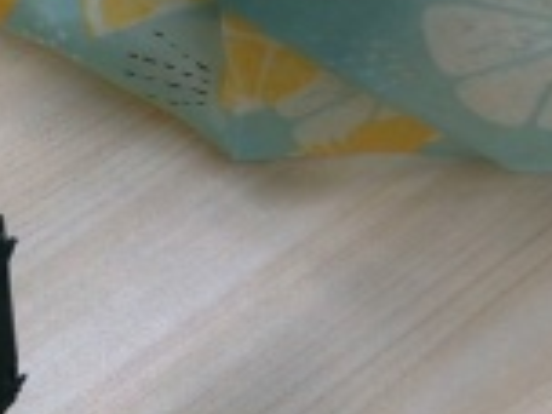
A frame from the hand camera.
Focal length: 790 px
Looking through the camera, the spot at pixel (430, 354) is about 15.3 cm away.
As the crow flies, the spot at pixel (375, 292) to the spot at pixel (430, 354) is 1.6 cm.
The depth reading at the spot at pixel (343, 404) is 15.0 cm.
